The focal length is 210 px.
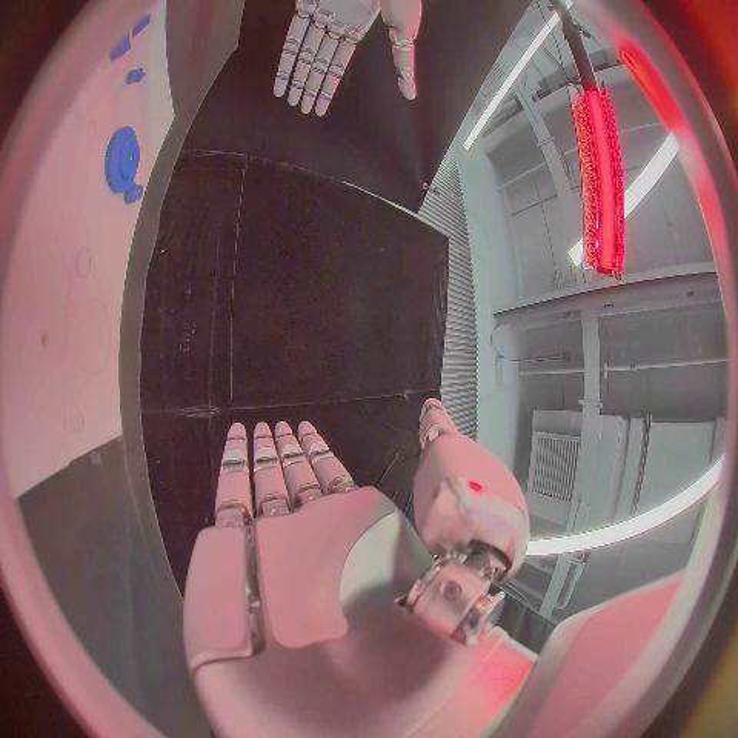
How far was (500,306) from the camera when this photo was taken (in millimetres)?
1638

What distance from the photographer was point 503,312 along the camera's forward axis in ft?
5.373

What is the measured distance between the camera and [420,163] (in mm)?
867

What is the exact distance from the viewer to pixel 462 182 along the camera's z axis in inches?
55.75

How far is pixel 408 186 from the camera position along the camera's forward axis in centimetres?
95.7

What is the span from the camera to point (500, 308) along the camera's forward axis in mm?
1637
